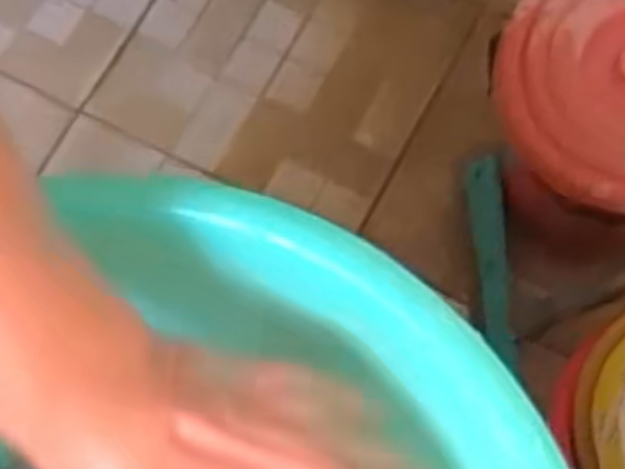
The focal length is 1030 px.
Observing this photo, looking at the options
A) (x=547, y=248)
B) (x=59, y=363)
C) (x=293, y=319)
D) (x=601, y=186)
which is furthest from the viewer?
(x=547, y=248)

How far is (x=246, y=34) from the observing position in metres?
1.045

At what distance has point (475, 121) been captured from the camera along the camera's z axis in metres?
1.015

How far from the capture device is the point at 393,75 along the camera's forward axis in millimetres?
1001

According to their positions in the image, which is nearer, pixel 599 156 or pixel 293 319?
pixel 293 319

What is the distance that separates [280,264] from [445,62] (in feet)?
2.132

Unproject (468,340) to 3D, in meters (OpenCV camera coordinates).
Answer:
(0.056, 0.038, 0.370)

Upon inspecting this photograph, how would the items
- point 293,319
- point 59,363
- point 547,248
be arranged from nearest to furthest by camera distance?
point 59,363 < point 293,319 < point 547,248

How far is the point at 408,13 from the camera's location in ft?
3.386

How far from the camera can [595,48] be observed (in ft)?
2.590

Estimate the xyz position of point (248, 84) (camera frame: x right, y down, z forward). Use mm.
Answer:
(-61, -143, 992)

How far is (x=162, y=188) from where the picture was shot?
1.277 feet

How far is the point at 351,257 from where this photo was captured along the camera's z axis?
1.250 ft

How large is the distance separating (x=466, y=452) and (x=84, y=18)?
80.0 cm

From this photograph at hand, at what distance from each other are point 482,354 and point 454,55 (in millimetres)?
676

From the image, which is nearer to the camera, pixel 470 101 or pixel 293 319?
pixel 293 319

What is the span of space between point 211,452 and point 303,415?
0.124ft

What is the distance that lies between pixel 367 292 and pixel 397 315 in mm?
14

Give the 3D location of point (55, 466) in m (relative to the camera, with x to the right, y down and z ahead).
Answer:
(-0.087, 0.078, 0.344)

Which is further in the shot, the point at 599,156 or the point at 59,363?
the point at 599,156

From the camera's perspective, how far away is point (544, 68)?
78.9cm

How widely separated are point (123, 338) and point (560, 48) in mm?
529

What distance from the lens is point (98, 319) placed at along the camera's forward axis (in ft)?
1.142
